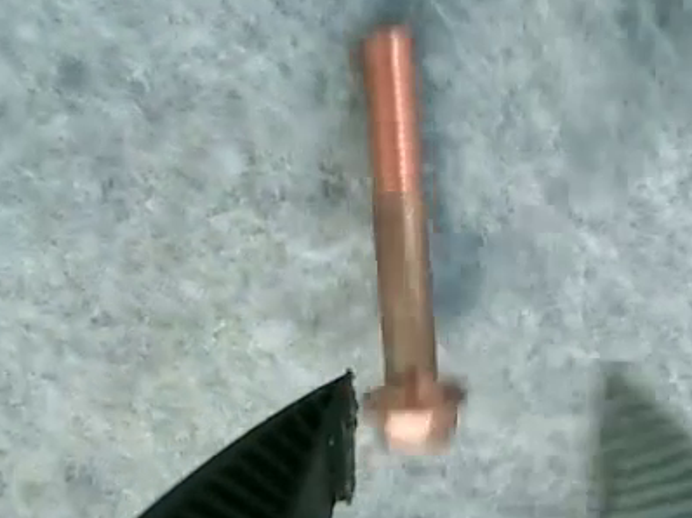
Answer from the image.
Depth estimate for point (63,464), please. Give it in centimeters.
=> It's about 17.5 centimetres away.
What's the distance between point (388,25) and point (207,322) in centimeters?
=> ~6.8 centimetres
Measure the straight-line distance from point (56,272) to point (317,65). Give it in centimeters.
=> roughly 6.6 centimetres
